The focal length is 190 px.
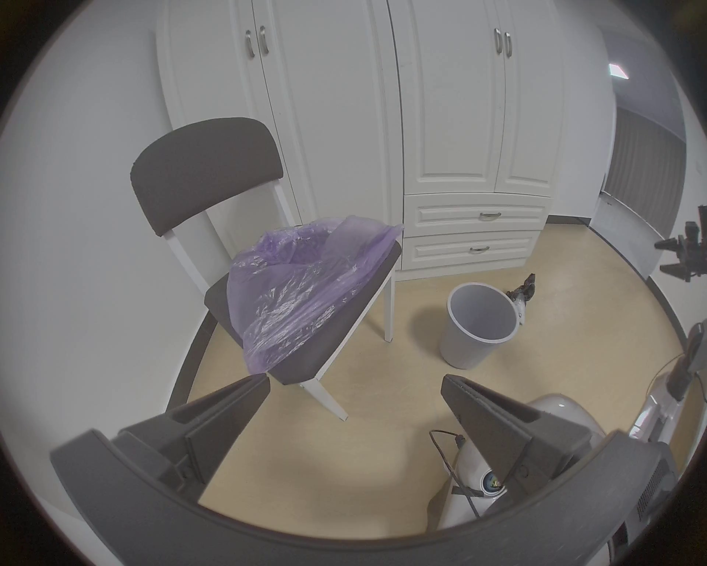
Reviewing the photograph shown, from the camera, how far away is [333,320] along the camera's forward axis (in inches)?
11.30

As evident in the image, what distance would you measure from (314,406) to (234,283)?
52.1 centimetres

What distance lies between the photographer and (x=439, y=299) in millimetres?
850

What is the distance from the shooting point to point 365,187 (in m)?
0.64

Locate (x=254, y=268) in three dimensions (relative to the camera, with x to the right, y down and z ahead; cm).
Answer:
(-16.4, -2.5, 29.6)

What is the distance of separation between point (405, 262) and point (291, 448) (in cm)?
87.0

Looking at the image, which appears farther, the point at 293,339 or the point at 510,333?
the point at 510,333

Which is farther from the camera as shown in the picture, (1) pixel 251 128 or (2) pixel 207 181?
(1) pixel 251 128

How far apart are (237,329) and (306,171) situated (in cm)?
57.1

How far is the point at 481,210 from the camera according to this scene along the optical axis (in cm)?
68.5

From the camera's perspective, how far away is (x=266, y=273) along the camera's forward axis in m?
0.29

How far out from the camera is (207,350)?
776 mm

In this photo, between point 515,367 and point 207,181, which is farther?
point 515,367

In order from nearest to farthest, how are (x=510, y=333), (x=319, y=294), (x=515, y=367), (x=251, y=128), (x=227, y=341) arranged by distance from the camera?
(x=319, y=294) < (x=251, y=128) < (x=510, y=333) < (x=515, y=367) < (x=227, y=341)

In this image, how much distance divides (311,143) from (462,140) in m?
0.52

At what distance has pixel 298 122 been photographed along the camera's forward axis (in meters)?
0.48

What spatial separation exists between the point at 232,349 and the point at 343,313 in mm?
776

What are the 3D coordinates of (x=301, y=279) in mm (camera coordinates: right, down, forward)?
(-78, -6, 281)

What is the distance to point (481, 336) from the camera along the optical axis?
62.9 centimetres

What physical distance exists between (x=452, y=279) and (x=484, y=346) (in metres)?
0.56

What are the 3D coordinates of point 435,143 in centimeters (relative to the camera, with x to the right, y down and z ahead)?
(27.8, -47.6, 52.7)

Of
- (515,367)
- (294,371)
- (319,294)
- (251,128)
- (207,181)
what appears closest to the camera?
(294,371)

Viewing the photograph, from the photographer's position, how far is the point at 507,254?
33.41 inches
